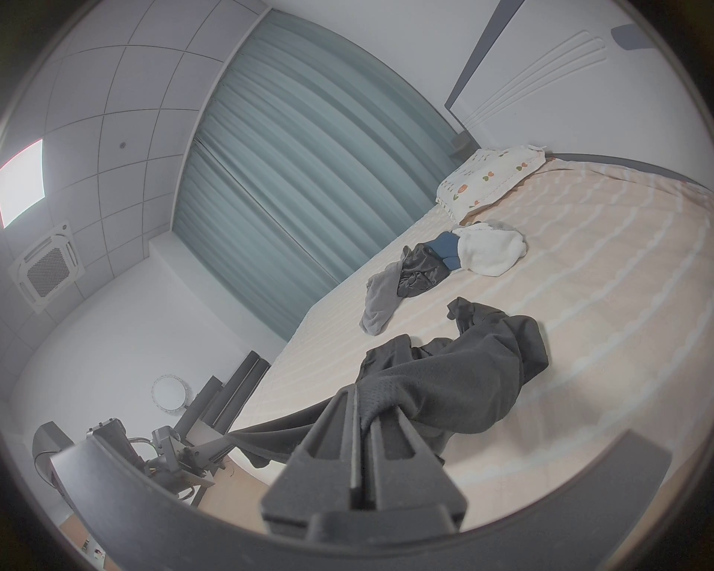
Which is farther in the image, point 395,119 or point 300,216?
point 300,216

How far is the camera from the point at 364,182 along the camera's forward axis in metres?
1.487

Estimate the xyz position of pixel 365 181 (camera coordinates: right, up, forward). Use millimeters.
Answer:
(75, 868, 1482)

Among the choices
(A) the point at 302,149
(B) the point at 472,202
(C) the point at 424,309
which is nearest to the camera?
(C) the point at 424,309

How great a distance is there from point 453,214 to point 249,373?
2.973m

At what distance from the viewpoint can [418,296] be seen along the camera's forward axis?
1.888 feet

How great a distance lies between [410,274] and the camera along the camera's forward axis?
583mm

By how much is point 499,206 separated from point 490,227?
253mm

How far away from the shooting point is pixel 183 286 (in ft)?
7.410

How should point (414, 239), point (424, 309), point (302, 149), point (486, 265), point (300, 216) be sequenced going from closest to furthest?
point (486, 265) → point (424, 309) → point (414, 239) → point (302, 149) → point (300, 216)

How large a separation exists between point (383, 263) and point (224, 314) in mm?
2572

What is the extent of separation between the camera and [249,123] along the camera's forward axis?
4.460ft

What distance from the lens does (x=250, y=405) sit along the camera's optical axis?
1.007 meters

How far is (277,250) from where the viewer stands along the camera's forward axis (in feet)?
6.732

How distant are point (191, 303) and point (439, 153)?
363.4 cm

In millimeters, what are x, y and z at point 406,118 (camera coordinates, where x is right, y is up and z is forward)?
(383, 1275, 1156)

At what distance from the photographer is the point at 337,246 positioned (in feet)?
6.087

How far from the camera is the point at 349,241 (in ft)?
5.887

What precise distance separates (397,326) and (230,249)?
8.282 feet

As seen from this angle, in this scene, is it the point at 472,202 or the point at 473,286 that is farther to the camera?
the point at 472,202

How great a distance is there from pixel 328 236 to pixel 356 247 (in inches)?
11.26

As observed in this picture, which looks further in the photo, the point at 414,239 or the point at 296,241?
the point at 296,241

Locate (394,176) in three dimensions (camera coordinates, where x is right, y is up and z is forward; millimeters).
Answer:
(303, 878, 1413)
